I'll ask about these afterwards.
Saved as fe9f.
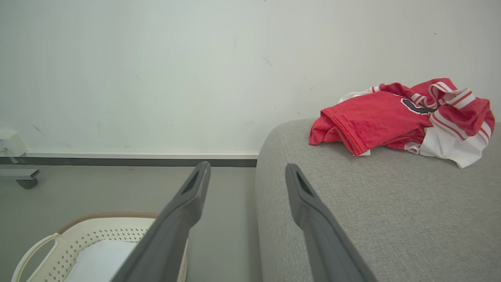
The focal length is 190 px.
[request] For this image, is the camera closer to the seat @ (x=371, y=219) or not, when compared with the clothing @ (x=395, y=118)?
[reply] yes
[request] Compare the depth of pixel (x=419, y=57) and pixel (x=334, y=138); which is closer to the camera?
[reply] Pixel (x=334, y=138) is closest.
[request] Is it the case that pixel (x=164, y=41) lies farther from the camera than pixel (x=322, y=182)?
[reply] yes
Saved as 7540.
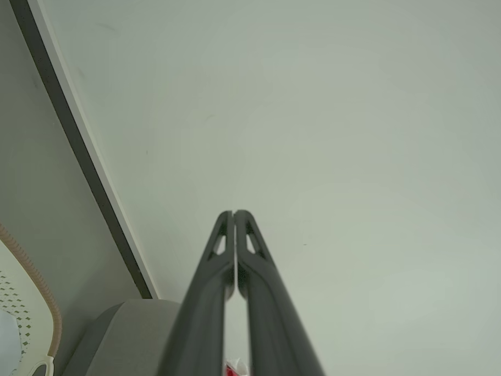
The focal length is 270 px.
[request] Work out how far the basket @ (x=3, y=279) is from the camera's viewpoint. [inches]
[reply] 14.4 inches, roughly.
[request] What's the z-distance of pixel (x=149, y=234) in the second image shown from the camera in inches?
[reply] Around 32.4 inches.
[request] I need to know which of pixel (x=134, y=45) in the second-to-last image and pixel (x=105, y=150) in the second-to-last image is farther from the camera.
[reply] That's pixel (x=105, y=150) in the second-to-last image.
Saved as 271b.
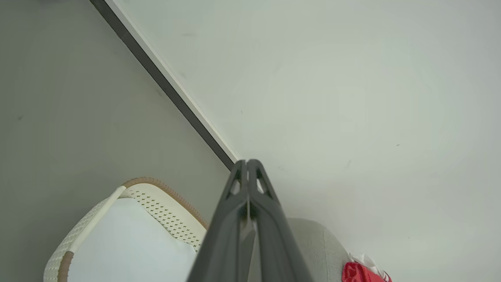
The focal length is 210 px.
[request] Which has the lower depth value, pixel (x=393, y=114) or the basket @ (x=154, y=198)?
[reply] the basket @ (x=154, y=198)
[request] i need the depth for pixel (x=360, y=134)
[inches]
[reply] Somewhere near 27.8 inches.
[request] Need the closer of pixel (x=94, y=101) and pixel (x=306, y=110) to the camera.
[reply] Pixel (x=94, y=101) is closest.
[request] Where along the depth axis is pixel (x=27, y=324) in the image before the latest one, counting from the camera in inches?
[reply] Estimated at 15.6 inches.
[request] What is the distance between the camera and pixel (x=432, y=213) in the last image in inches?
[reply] 33.5 inches from the camera.
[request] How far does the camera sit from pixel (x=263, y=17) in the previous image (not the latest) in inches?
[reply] Somewhere near 20.9 inches.
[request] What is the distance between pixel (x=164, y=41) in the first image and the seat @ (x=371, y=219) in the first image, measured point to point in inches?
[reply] I get 27.1 inches.
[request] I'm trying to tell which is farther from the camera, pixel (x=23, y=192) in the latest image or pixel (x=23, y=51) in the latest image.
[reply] Farther: pixel (x=23, y=51) in the latest image
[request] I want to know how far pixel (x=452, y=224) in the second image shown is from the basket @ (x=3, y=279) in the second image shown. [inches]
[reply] Roughly 40.3 inches.
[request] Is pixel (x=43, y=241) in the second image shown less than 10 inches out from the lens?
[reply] no
